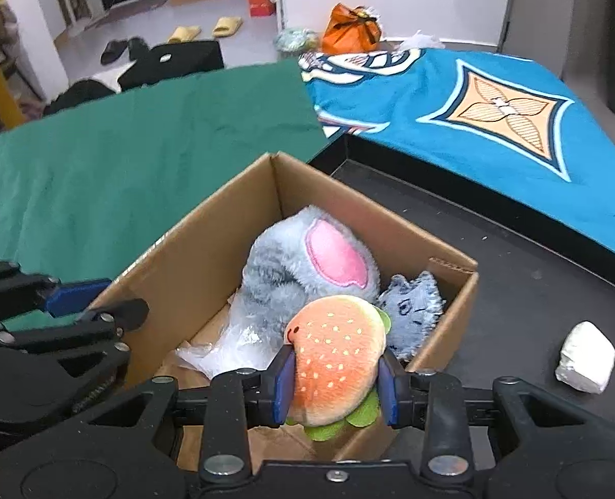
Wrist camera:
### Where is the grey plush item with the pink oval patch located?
It is inside the cardboard box.

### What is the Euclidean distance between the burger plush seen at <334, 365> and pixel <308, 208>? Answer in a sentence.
The direct distance between the burger plush seen at <334, 365> and pixel <308, 208> works out to 138 mm.

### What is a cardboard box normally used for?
It is normally used for storing or transporting items.

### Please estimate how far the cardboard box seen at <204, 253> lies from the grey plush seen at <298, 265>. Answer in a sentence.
Between the cardboard box seen at <204, 253> and the grey plush seen at <298, 265>, the distance is 70 mm.

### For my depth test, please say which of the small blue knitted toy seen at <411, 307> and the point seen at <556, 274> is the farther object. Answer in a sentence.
Checking the small blue knitted toy seen at <411, 307> against the point seen at <556, 274>, the farther from the camera turns out to be the point seen at <556, 274>.

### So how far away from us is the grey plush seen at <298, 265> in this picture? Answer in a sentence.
The grey plush seen at <298, 265> lies at roughly 205 mm from the camera.

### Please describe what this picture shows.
A black robotic gripper holds a plush toy shaped like a burger over an open container of soft items, with green and blue cloths behind it.

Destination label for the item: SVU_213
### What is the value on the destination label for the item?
SVU_213

